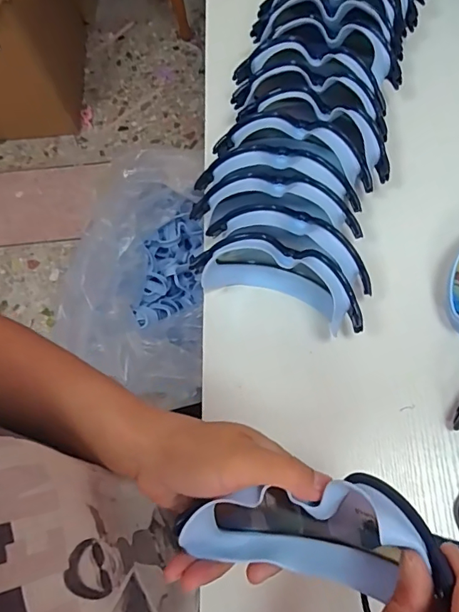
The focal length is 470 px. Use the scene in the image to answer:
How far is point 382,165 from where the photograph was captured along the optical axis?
0.417 meters

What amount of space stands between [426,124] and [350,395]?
0.297 m

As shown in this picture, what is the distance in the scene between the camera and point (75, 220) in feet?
4.740

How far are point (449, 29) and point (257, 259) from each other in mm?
360

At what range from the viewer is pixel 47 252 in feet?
4.694

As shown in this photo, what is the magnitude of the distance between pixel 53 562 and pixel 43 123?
1.553m

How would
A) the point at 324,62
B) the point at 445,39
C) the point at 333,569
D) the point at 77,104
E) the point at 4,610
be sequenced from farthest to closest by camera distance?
the point at 77,104
the point at 445,39
the point at 324,62
the point at 333,569
the point at 4,610

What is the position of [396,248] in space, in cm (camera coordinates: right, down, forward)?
(16.0, -5.3, 42.5)

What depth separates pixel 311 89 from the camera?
43.3 cm

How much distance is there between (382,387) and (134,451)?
21.5cm

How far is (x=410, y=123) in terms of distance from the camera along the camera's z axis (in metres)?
0.473

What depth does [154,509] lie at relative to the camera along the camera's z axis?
0.349 meters

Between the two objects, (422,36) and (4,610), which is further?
(422,36)

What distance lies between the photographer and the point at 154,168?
113.4 centimetres

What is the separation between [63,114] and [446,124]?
1329 millimetres

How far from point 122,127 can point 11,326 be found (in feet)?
4.458

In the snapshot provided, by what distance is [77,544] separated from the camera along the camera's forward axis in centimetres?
24.4

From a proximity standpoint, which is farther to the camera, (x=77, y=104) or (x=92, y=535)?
(x=77, y=104)

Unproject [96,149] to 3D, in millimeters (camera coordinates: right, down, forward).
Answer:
(-400, -488, 1541)

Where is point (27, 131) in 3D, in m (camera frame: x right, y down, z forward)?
(-0.613, -0.542, 1.568)

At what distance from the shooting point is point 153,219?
1133mm

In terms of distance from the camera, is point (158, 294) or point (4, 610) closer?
point (4, 610)

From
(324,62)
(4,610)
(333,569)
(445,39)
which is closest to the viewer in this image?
(4,610)
